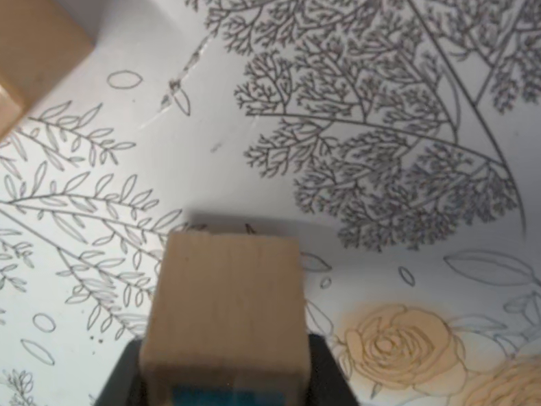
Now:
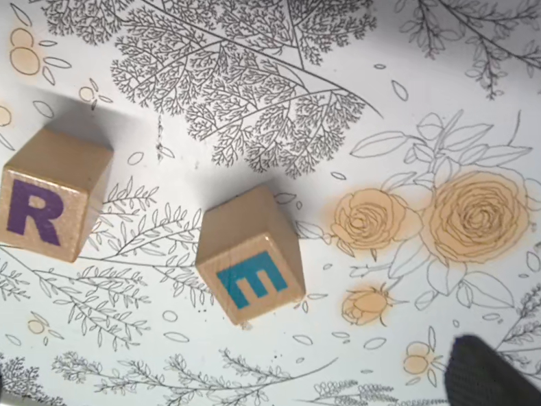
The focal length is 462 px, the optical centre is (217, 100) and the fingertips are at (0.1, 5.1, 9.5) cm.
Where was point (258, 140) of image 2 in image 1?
[333, 165]
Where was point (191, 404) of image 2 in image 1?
out of view
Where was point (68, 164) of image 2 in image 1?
[6, 30]
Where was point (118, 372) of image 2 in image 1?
out of view
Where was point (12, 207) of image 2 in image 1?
out of view
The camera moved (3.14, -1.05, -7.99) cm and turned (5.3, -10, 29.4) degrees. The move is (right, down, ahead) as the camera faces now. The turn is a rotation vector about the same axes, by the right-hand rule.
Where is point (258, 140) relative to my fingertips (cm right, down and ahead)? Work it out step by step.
Same point in image 1: (333, 165)
Lens distortion: small
With the camera's turn undone = (333, 165) rotated by (-5.3, 10, -29.4) degrees = (452, 121)
Disparity in x = 452 − 258 = 194 px
Pixels from centre = 452 − 217 = 235 px
Depth = (focal length × move right − pixels from centre × move ahead) ÷ disparity = (462 × 3.14 − 235 × (-7.99)) ÷ 194 = (1450.68 − (-1877.65)) ÷ 194 = 3328.33 ÷ 194 = 17.2 cm
Right of the camera = (x − centre x) × depth ÷ focal length = (258 − 217) × 17.2 ÷ 462 = 1.5 cm
Down from the camera = (y − centre y) × depth ÷ focal length = (140 − 100) × 17.2 ÷ 462 = 1.5 cm
Offset = (right, down, depth) − fingertips = (1.5, 1.5, 17.2) − (0.1, 5.1, 9.5) = (1.4, -3.6, 7.7) cm
Between the fingers? no
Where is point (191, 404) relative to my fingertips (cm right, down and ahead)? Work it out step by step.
Same point in image 1: out of view, so can't triangulate
Depth by eye ≈ 21.9 cm
Right of the camera ≈ -1.3 cm
Down from the camera ≈ 13.5 cm
Offset = (right, down, depth) − fingertips = (-1.3, 13.5, 21.9) − (0.1, 5.1, 9.5) = (-1.4, 8.4, 12.4) cm
Between the fingers? no
